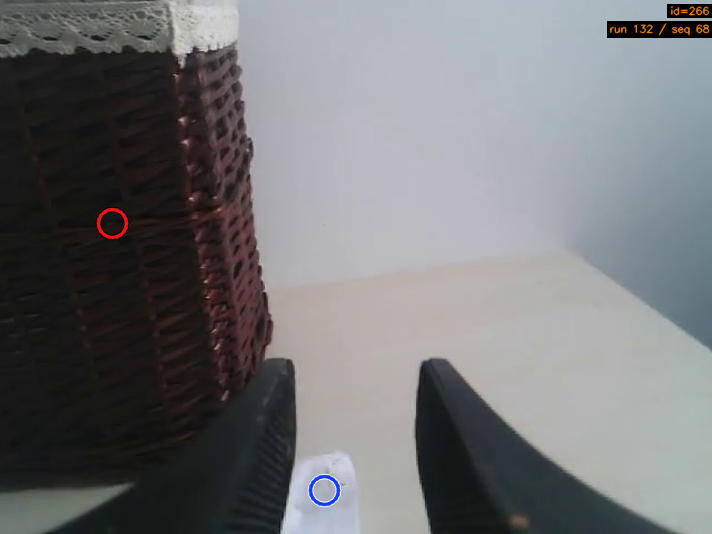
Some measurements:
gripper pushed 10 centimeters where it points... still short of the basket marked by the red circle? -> Yes.
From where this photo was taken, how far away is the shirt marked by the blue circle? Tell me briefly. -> It's about 38.2 centimeters away.
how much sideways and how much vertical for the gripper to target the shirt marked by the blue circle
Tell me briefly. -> Go 2.0 centimeters left and 21.9 centimeters down.
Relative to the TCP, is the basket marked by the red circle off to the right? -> No.
